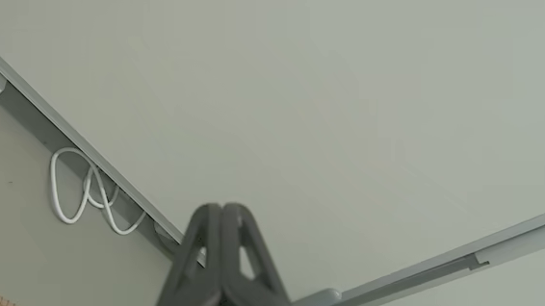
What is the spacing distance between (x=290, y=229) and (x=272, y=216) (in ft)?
0.143

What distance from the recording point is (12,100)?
0.753 m

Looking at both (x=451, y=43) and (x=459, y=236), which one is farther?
(x=459, y=236)

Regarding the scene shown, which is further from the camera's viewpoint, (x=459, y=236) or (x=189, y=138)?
(x=459, y=236)

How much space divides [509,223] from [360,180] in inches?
10.70

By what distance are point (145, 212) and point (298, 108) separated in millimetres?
374

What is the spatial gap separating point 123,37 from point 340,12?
11.62 inches

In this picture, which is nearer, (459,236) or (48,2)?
(48,2)

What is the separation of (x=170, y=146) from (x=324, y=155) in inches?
9.62

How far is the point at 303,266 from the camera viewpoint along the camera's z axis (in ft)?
2.896

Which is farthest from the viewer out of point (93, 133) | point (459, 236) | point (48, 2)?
point (459, 236)

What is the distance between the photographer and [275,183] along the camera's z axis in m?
0.779

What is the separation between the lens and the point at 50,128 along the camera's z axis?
79.8 cm

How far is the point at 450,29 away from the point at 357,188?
276 mm

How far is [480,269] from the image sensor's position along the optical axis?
0.872 meters

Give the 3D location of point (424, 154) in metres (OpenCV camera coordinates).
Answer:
(0.234, 0.003, 0.745)

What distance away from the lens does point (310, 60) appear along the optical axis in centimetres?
66.7

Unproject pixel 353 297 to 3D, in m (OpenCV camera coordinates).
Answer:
(0.162, 0.288, 0.928)

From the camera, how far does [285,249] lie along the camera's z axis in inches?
33.88

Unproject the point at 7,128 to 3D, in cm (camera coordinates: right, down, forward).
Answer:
(-41.7, -4.0, 71.3)

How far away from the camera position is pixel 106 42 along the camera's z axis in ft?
2.152

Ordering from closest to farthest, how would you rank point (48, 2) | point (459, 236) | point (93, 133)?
point (48, 2), point (93, 133), point (459, 236)

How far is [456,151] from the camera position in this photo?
74.0cm
